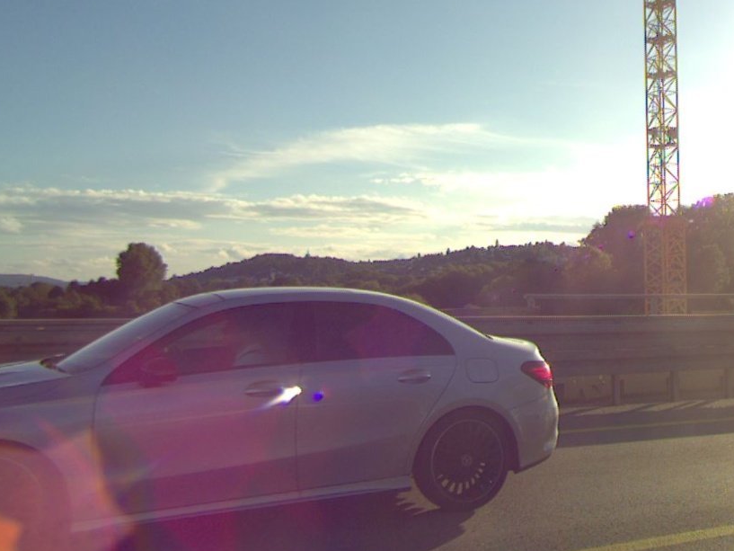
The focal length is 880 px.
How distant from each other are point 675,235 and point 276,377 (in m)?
59.4

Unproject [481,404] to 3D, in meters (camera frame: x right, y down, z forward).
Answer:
(0.76, 0.83, 5.87)

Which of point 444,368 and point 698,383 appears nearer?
point 444,368

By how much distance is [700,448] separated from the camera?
25.1 ft

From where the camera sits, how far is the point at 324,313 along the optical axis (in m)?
5.85

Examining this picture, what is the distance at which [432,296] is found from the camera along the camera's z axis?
20.1ft

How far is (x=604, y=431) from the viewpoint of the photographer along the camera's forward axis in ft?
20.1

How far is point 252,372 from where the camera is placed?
540cm

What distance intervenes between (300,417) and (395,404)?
0.60m

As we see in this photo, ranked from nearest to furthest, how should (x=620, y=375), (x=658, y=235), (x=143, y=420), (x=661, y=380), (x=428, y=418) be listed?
(x=143, y=420), (x=428, y=418), (x=620, y=375), (x=661, y=380), (x=658, y=235)

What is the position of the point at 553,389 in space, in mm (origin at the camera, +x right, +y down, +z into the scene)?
(1285, 762, 6007)

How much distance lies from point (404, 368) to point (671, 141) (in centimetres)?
5973

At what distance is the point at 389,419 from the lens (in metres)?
5.68

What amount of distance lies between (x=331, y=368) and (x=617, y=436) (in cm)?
215

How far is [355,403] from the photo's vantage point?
18.3ft

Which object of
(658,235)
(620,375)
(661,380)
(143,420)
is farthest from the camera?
(658,235)

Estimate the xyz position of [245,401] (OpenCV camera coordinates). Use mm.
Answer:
(-686, 705, 5384)

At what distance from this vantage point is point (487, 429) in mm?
5897

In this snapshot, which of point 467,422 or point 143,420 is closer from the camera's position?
point 143,420

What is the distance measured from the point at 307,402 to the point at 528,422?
1.60 meters

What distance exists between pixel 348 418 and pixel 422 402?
511 mm

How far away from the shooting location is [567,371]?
6.09m

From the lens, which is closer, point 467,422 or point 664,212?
point 467,422
